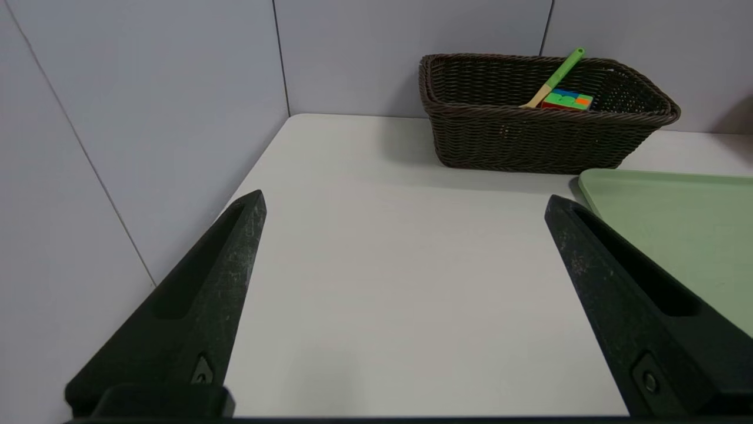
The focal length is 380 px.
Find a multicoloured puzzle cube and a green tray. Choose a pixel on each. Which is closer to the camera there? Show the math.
Multicoloured puzzle cube: at (563, 99), depth: about 52.3 cm
Green tray: at (680, 214), depth: about 42.4 cm
Compare the depths: 42.4 < 52.3
Closer: green tray
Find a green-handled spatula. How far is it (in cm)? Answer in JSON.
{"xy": [576, 55], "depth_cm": 53.9}
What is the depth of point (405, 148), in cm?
56.1
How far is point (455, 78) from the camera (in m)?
0.579
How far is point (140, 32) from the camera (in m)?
0.302
